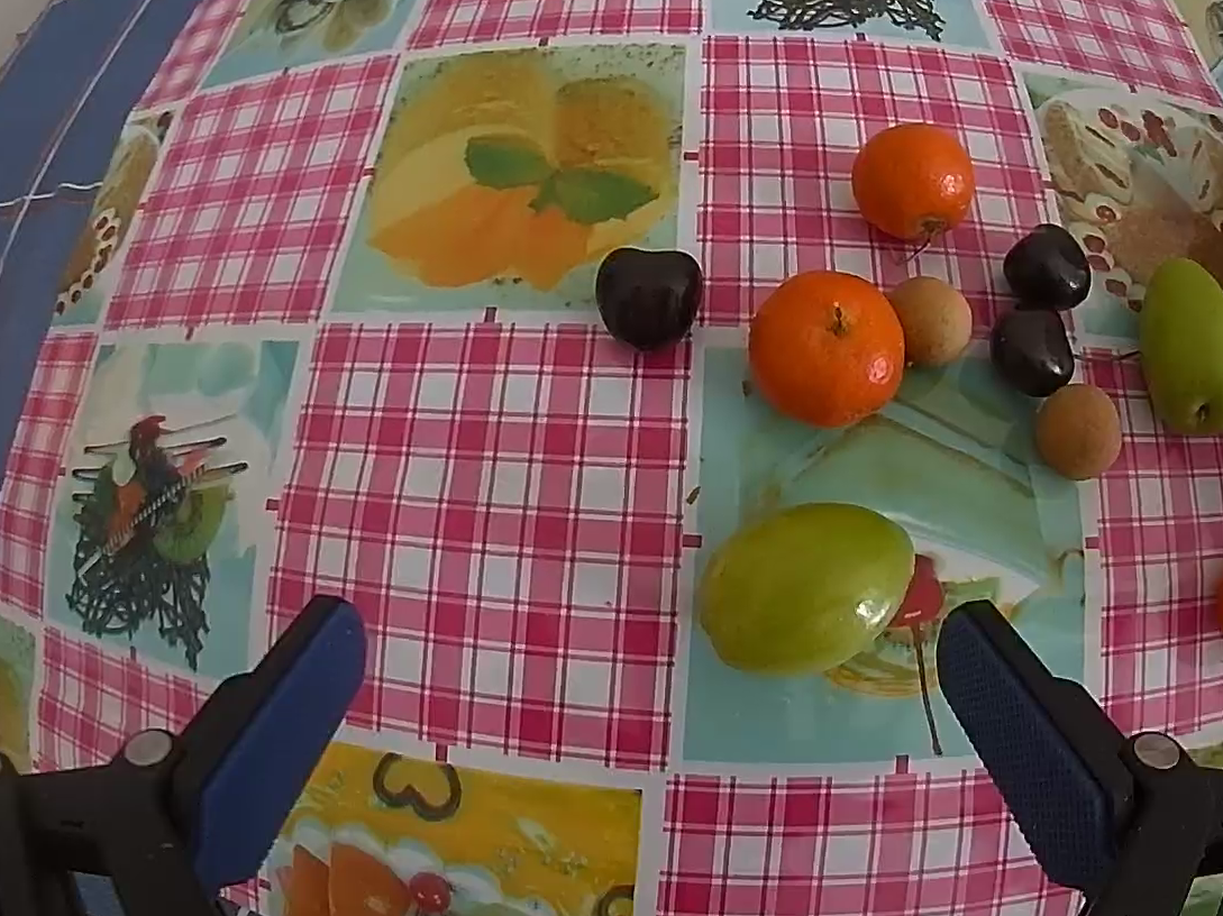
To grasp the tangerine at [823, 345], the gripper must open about 38mm.
